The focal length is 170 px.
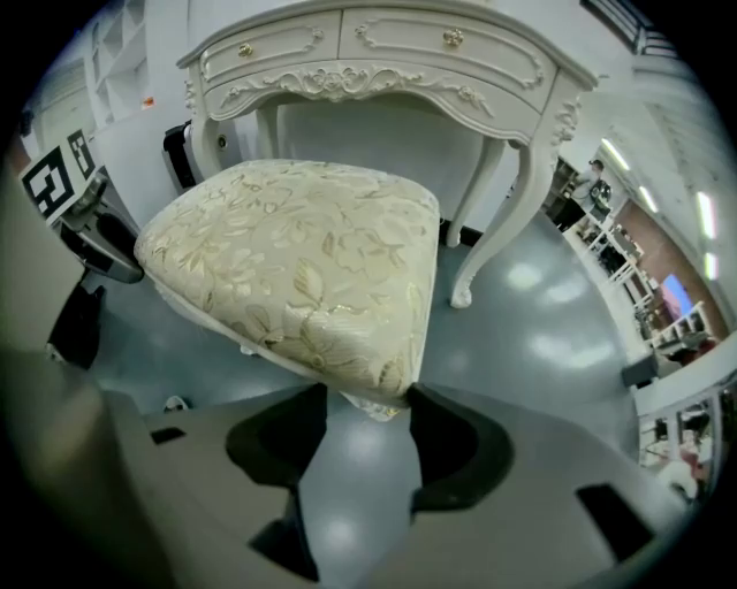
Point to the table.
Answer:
[379, 58]

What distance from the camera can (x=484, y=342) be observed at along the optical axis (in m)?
0.546

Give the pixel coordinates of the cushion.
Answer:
(301, 266)

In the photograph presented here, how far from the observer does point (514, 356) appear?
522 mm

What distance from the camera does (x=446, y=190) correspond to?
0.676 m

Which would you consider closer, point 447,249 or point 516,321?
point 516,321

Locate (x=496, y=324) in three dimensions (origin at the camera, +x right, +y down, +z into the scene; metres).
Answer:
(0.499, 0.110, 0.589)

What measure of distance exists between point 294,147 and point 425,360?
1048mm

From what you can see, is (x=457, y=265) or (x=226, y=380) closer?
(x=226, y=380)

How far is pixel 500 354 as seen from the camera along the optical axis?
0.523 metres

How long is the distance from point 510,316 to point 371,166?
890 millimetres

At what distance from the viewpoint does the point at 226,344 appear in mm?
432

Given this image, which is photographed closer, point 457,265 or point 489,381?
point 489,381

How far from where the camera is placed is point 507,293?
679 millimetres

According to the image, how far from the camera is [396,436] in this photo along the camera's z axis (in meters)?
0.362

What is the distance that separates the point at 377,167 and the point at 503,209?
56.9cm

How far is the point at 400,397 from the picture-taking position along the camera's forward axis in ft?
0.274

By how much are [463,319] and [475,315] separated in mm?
60

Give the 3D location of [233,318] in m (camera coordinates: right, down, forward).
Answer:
(-0.080, 0.012, 0.087)
